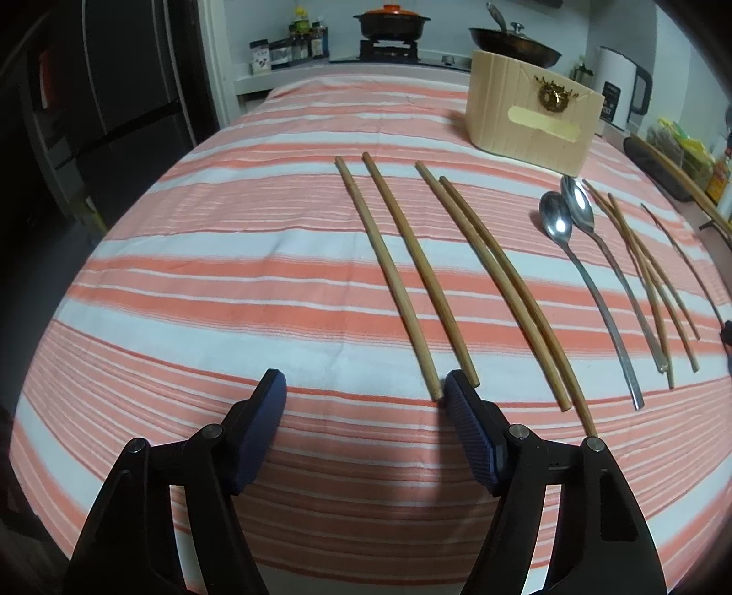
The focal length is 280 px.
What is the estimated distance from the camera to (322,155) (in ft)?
0.859

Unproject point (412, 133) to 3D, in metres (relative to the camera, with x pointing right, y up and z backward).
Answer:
(0.061, 0.208, -0.300)

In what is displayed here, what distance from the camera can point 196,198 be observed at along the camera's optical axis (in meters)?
0.228

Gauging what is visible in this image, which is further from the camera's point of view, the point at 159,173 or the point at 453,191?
the point at 159,173

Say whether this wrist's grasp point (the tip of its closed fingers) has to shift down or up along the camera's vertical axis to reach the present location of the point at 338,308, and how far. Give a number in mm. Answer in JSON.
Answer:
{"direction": "up", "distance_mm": 32}

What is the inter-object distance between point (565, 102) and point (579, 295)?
9.34 inches

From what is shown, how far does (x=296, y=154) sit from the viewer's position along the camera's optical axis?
0.266 metres

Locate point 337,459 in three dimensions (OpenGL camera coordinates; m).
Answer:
(-0.010, -0.063, -0.101)

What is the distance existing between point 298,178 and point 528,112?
10.40 inches

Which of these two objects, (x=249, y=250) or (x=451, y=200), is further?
(x=451, y=200)

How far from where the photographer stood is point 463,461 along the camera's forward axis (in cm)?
9.8

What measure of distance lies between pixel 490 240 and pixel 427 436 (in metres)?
0.134

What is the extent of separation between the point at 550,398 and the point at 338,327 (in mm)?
113

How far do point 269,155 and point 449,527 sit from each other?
0.343 metres

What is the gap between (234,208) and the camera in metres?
0.210

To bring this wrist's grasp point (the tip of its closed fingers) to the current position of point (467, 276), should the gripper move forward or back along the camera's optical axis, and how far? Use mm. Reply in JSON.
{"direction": "forward", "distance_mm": 29}

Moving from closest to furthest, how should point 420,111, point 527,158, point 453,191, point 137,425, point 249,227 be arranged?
point 137,425 → point 249,227 → point 453,191 → point 527,158 → point 420,111

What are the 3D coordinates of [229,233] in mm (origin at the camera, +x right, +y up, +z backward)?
(-99, 52, -190)

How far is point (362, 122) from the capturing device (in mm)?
328

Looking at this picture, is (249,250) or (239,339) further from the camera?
(249,250)

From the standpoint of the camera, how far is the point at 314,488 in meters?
0.093

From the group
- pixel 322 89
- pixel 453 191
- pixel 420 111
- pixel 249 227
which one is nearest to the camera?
pixel 249 227

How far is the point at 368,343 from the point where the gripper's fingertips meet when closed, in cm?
1.6

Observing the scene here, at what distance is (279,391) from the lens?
0.108 metres

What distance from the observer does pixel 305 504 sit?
0.089m

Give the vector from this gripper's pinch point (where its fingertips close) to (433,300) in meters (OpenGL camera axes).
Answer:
(0.038, 0.036, -0.018)

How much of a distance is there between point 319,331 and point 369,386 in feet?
0.125
